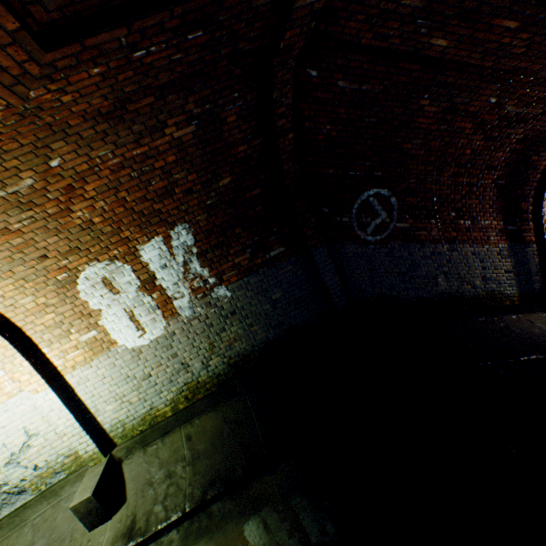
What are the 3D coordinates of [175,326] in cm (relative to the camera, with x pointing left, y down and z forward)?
(170, 93, 476)

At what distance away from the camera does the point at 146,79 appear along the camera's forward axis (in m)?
2.42

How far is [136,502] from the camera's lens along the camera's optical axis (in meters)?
4.17

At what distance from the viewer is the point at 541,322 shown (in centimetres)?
612

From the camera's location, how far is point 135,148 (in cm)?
326

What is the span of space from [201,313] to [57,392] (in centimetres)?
251

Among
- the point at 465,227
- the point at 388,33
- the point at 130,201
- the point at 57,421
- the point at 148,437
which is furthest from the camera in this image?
the point at 465,227

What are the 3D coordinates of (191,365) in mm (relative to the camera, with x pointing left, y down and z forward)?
(1474, 1674, 4938)

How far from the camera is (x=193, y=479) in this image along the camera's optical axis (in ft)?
13.5

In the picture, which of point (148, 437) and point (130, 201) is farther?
point (148, 437)

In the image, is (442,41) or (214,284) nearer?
(442,41)

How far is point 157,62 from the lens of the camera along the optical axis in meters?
2.27

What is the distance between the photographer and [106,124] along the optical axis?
9.34 ft

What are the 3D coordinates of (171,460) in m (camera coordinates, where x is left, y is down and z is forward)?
(1.68, 3.10, 4.52)

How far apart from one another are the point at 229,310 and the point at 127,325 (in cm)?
171

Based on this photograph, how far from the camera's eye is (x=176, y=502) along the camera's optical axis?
3.92 meters

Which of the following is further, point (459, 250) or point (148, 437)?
point (459, 250)

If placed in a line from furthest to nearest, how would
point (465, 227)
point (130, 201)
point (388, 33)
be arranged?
point (465, 227)
point (130, 201)
point (388, 33)

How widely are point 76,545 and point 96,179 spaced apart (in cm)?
517

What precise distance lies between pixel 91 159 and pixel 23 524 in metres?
5.83

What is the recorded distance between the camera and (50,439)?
14.9 ft

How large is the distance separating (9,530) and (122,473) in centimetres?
184

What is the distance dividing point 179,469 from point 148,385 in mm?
1430
